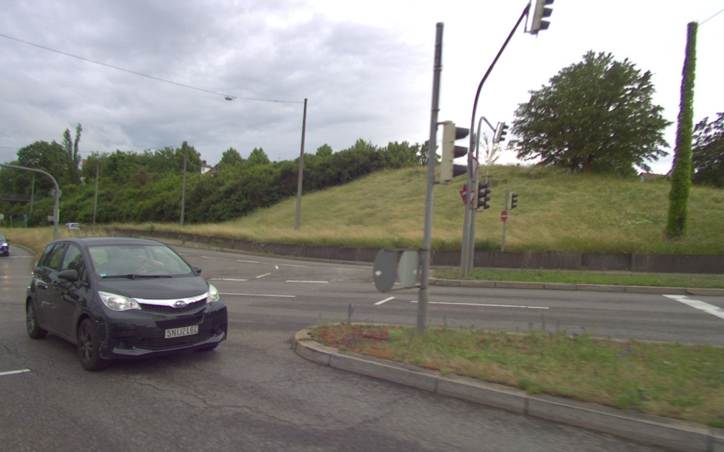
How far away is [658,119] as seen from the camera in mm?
37205

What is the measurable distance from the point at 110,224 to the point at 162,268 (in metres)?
78.6

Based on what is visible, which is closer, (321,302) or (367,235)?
(321,302)

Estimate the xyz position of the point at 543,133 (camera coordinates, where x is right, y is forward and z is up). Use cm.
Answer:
(1516, 4105, 753)

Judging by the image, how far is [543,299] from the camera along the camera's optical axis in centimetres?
1224

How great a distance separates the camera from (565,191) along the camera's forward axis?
1327 inches

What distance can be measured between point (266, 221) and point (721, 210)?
3448 cm

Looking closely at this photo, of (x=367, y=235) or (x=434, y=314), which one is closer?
(x=434, y=314)

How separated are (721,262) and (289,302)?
20016mm

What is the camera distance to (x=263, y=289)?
14.3 m

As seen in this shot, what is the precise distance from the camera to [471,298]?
12.3 m

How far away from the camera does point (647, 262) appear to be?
73.8ft

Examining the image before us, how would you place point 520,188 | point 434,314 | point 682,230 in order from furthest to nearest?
point 520,188 → point 682,230 → point 434,314

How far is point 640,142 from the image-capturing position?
35.4 metres

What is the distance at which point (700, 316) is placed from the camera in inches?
392

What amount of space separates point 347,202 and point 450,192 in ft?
32.0

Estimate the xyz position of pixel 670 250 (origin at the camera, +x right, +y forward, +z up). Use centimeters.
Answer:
(1416, 2283, -112)

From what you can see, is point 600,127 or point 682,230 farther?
point 600,127

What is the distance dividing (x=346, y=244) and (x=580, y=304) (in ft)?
65.7

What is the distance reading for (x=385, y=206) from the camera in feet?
129

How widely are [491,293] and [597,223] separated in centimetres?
1735

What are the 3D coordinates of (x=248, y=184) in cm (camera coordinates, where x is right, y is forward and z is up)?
(-1333, 5431, 464)

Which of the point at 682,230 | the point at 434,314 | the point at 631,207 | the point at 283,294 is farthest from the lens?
the point at 631,207
